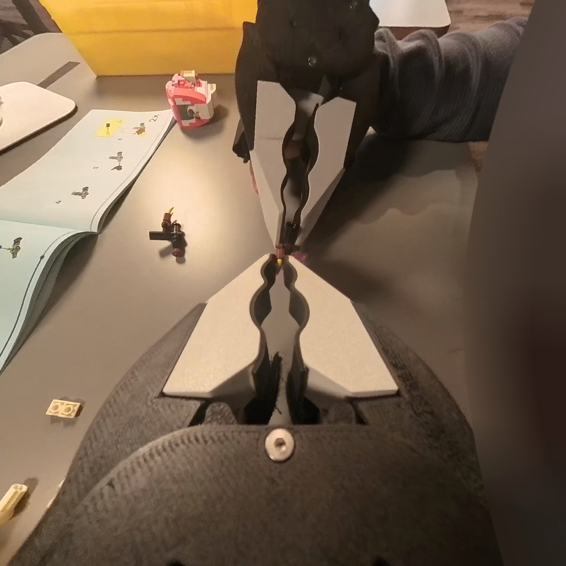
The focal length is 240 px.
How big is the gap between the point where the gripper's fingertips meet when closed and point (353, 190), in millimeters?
124

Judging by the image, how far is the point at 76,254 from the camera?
201 mm

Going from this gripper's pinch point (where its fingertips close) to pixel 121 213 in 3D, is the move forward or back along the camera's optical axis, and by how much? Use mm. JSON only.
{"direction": "forward", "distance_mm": 71}

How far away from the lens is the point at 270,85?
14.5 cm

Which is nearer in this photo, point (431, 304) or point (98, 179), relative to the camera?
point (431, 304)

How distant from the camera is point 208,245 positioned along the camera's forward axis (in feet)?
0.66

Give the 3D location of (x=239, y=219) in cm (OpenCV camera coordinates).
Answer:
(-3.9, -5.7, 21.4)

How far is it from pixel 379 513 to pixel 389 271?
0.536 ft

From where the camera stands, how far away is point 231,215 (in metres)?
0.22

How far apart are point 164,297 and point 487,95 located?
1.063 ft

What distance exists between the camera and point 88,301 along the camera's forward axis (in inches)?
7.09

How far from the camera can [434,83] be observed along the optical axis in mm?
203

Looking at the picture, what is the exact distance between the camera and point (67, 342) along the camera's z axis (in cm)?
16.5

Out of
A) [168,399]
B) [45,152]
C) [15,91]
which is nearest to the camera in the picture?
[168,399]

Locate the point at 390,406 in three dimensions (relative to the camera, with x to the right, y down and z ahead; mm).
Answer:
(28, 32, 62)

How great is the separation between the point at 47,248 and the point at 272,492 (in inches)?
9.17

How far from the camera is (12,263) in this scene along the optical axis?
0.582 ft

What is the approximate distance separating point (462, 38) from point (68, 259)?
379 millimetres

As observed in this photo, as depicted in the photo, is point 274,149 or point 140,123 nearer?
point 274,149

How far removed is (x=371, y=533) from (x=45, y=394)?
0.20 m

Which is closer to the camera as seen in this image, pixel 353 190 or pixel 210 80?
pixel 353 190

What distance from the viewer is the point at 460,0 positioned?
7.442 feet

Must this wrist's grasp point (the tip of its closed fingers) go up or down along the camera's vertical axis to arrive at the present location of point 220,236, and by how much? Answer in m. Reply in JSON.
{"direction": "up", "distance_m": 0.025}

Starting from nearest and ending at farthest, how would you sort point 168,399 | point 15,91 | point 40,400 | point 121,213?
point 168,399 → point 40,400 → point 121,213 → point 15,91

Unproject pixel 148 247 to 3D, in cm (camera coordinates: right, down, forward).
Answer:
(-11.5, -3.1, 20.3)

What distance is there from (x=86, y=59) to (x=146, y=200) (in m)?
0.31

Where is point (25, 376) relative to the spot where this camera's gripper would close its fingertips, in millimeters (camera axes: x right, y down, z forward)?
(-168, 76, 3)
